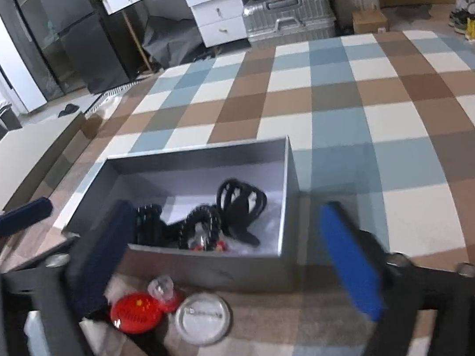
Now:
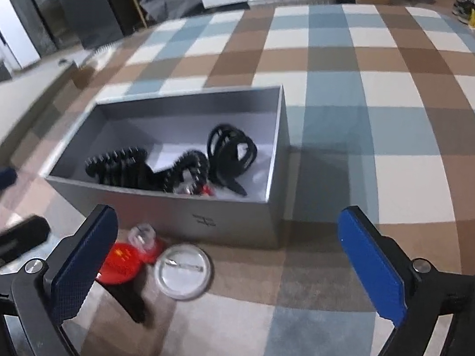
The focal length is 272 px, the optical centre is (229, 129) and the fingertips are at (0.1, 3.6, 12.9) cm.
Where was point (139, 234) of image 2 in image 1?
[159, 286]
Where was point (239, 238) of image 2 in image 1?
[255, 285]
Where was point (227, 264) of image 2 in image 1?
[245, 309]
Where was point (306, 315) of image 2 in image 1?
[324, 352]
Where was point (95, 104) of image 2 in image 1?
[106, 159]
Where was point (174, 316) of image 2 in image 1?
out of view
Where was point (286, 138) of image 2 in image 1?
[295, 185]
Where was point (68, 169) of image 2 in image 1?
[85, 224]
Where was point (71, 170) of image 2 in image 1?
[87, 225]
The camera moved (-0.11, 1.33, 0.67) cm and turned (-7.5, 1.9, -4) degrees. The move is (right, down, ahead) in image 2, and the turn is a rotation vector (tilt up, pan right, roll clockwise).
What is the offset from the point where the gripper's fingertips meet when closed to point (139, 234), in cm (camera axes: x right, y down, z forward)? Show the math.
Same point in image 1: (159, 286)
Lens distortion: too large to triangulate
Depth by eye ≈ 18.3 cm
Right of the camera ≈ -6.6 cm
Down from the camera ≈ 7.8 cm
From the fingertips = (right, down, depth) − fingertips = (-6.6, 7.8, 18.3) − (0.1, 3.6, 12.9) = (-6.7, 4.2, 5.4) cm
Would the fingertips close on that exact spot? no
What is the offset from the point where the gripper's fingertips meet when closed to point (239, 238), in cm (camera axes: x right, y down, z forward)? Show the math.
Same point in image 1: (255, 285)
Lens distortion: too large to triangulate
Depth by eye ≈ 16.7 cm
Right of the camera ≈ 0.6 cm
Down from the camera ≈ 7.1 cm
From the fingertips = (right, down, depth) − fingertips = (0.6, 7.1, 16.7) − (0.1, 3.6, 12.9) = (0.5, 3.5, 3.8) cm
Would the fingertips close on that exact spot? no
